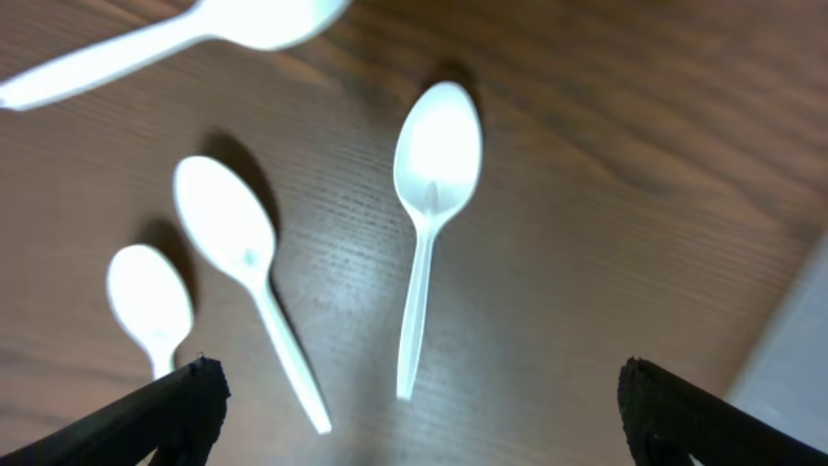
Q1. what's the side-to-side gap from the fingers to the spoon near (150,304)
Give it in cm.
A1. left: 13.4

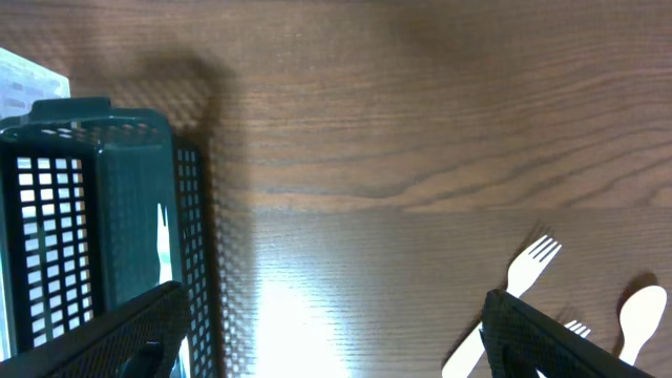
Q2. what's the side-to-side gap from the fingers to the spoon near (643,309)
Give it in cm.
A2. right: 27.7

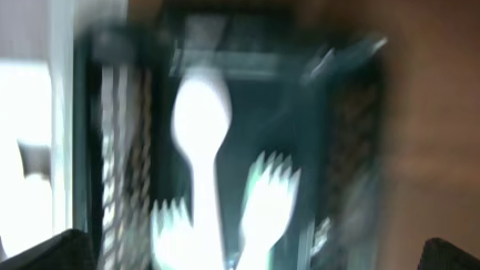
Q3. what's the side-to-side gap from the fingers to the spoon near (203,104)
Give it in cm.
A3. left: 3.1

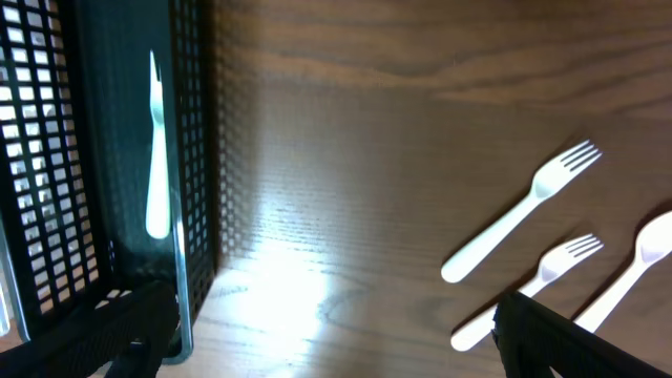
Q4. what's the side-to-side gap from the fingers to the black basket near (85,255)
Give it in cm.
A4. left: 21.6

